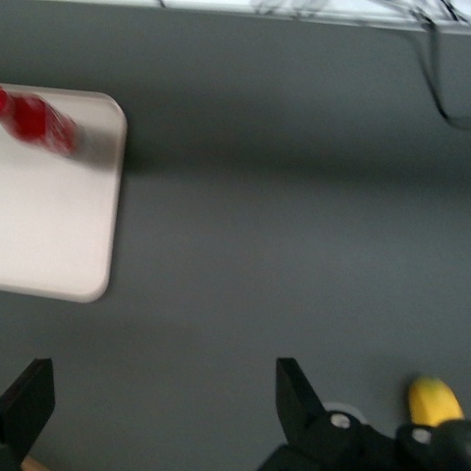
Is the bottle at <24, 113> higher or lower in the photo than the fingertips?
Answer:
higher
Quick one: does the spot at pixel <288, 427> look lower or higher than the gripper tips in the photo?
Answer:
lower
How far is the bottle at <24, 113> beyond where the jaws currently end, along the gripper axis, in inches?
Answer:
roughly 9.3 inches
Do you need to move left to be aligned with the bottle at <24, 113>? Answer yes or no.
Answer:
yes
